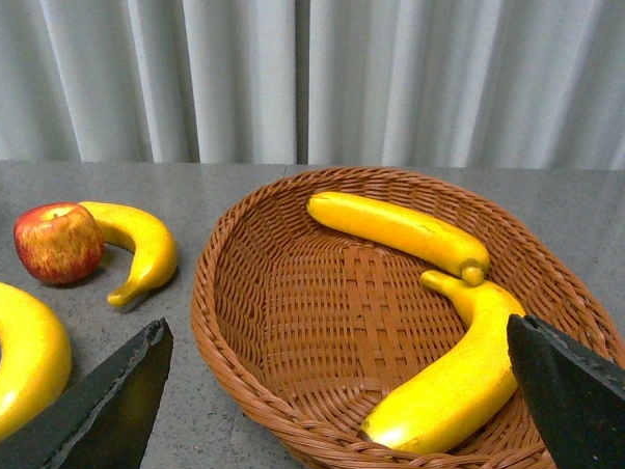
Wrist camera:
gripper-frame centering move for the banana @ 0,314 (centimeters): 21.6 left / 12.3 down
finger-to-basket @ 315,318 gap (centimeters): 23.0
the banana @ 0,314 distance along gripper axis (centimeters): 14.7
